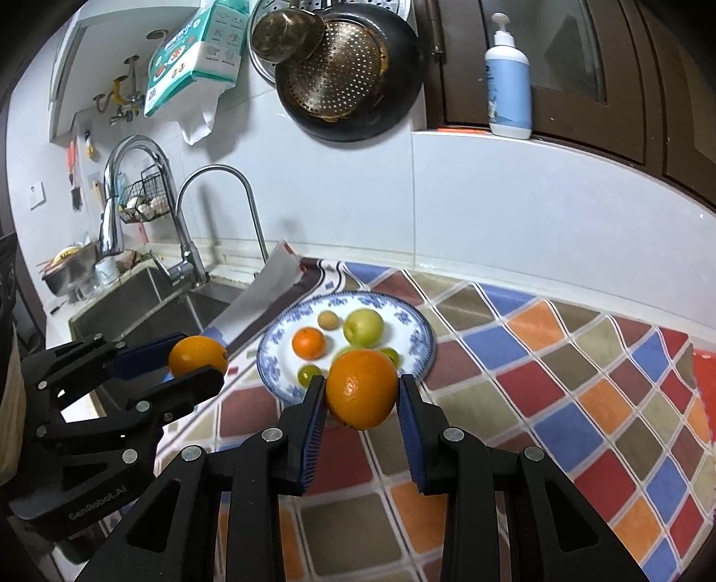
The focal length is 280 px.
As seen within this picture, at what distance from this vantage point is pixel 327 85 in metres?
0.273

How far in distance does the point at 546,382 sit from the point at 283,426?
12.01 inches

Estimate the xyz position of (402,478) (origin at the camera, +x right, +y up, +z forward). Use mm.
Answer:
(35, -147, 204)

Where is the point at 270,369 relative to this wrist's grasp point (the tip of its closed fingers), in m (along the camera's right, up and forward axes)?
(-0.109, -0.037, 0.181)

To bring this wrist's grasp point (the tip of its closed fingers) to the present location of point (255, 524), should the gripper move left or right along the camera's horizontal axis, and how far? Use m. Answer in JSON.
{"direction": "left", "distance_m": 0.025}

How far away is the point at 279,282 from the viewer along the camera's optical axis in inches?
17.97

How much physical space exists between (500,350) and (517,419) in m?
0.104

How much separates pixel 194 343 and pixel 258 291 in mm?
298

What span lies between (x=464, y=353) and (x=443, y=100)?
37.1 cm

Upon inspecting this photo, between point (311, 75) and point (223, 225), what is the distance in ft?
1.401

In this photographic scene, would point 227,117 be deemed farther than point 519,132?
Yes

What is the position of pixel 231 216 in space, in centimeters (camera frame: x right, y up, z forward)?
(-29.9, 20.8, 55.7)

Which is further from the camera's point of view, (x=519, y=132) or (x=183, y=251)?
(x=183, y=251)

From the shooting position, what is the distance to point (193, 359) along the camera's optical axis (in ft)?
0.427

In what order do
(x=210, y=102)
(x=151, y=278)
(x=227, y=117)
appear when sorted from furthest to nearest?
(x=151, y=278) > (x=227, y=117) > (x=210, y=102)

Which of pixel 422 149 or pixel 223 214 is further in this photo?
pixel 223 214

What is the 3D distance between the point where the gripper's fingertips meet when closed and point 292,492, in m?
0.070

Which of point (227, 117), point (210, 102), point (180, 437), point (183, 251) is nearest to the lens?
point (180, 437)

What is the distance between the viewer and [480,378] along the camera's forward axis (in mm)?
286

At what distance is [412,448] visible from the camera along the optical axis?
0.263 ft

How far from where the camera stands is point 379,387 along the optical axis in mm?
104

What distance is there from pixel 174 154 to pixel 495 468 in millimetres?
842

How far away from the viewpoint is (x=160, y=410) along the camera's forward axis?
0.093 meters

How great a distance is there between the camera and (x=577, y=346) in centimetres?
29.8

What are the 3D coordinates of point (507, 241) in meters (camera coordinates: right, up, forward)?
(0.202, 0.092, 0.338)

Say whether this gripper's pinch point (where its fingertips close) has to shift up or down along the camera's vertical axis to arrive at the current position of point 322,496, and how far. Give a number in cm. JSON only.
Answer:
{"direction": "down", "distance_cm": 12.4}

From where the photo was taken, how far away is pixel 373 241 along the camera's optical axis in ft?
1.439
